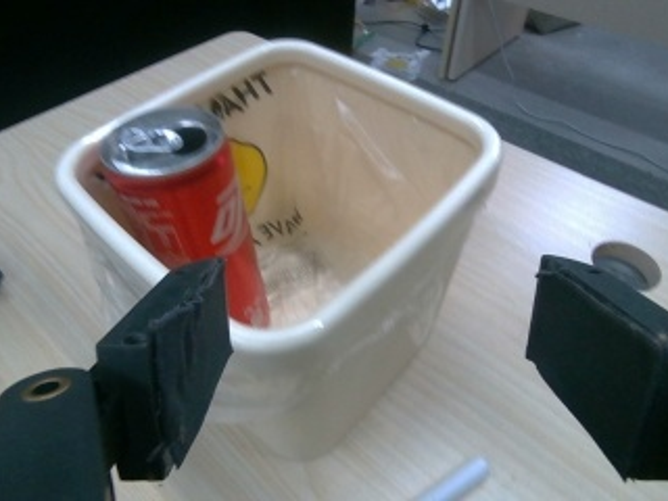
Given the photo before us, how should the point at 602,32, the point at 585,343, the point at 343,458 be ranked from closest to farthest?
1. the point at 585,343
2. the point at 343,458
3. the point at 602,32

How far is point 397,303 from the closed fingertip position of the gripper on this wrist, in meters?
0.070

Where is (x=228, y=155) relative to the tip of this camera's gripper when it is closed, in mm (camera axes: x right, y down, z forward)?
(-57, -52, 94)

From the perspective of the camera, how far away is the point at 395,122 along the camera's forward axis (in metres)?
0.246

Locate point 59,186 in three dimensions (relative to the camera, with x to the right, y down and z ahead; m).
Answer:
(-0.117, -0.027, 0.193)

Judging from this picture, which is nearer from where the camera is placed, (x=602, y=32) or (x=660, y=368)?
(x=660, y=368)

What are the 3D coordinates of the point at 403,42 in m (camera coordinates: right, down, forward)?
(0.298, -0.882, 1.919)

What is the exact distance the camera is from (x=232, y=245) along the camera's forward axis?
229 mm

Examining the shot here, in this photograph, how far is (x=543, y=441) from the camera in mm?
262

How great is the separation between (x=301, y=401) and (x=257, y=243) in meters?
0.178

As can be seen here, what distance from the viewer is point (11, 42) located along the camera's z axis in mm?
739

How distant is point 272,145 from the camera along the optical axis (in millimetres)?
303

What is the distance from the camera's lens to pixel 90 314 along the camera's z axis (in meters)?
0.323

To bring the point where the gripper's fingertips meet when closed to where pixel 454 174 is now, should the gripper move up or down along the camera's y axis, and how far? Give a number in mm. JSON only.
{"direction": "up", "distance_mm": 49}

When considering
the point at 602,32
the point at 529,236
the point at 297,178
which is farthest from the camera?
the point at 602,32

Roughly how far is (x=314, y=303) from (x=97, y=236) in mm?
165

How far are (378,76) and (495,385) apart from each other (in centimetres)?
19.9

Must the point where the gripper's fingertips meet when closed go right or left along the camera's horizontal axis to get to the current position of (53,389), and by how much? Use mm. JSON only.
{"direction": "left", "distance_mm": 49}

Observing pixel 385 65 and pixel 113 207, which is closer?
pixel 113 207

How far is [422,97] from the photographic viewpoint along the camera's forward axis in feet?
0.744

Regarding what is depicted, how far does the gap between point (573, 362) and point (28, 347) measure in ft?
1.114

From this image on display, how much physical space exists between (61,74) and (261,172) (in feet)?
2.389

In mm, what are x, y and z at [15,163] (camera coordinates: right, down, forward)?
(-305, -83, 432)

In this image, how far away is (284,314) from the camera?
313 mm

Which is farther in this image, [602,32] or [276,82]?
[602,32]

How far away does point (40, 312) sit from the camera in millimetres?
324

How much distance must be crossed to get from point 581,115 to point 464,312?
156.9 centimetres
